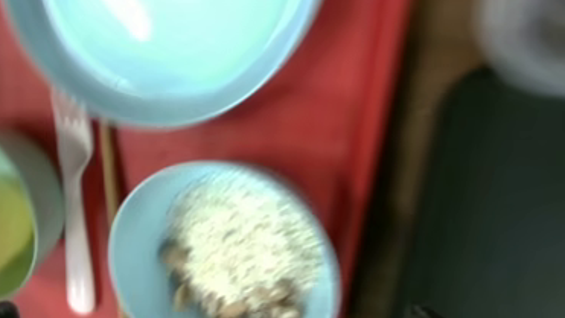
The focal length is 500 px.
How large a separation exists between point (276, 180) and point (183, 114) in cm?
6.1

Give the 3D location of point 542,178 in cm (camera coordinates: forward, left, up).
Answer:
(24.4, -11.7, -0.9)

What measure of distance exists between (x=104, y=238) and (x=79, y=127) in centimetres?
7.5

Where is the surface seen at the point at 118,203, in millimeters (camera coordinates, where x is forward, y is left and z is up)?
(295, 102, -27)

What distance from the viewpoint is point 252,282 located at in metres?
0.277

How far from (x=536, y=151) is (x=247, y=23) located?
147 millimetres

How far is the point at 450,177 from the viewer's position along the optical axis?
0.830ft

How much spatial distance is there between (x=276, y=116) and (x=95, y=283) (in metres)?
0.173

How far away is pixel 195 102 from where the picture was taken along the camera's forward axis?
26.2 centimetres

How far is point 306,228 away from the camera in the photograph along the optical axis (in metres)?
0.260

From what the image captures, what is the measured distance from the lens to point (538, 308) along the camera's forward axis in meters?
0.260

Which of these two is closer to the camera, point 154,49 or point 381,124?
point 381,124

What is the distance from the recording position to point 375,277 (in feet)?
0.904

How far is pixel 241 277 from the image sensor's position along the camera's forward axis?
0.911 ft

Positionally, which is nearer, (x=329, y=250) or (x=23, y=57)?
(x=329, y=250)

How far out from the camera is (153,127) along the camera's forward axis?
0.853ft

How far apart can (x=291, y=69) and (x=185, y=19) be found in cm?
6.3

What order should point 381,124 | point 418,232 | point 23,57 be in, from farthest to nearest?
point 23,57
point 418,232
point 381,124

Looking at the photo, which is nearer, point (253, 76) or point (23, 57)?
point (253, 76)

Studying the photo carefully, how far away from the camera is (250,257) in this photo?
27.4 cm

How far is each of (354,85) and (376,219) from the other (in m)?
0.071

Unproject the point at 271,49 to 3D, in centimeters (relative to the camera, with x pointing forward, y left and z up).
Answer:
(24.2, 0.6, 5.4)

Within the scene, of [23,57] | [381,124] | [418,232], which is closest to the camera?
[381,124]
